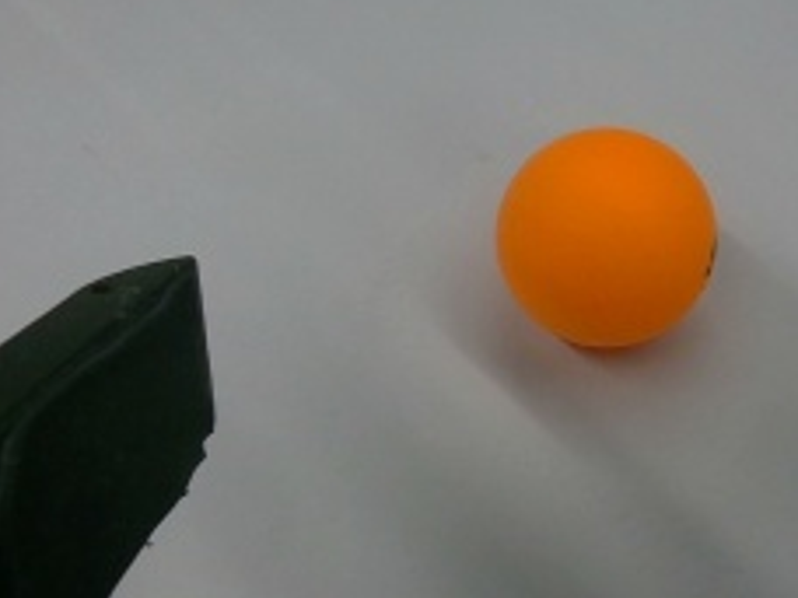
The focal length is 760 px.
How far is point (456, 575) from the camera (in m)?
0.13
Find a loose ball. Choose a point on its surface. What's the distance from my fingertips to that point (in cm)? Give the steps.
Where the fingertips would meet: at (569, 281), depth: about 11.2 cm
Loose ball: at (607, 239), depth: about 12.3 cm
Forward = object depth - fingertip depth = 12.3 - 11.2 = 1.1 cm
Right of the fingertips: about 0.7 cm
Down from the fingertips: about -0.6 cm
Straight-line distance = sqrt(forward^2 + right^2 + down^2) = sqrt(1.1^2 + 0.7^2 + (-0.6)^2) = 1.4 cm
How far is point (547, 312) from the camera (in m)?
0.13
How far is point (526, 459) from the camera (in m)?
0.14
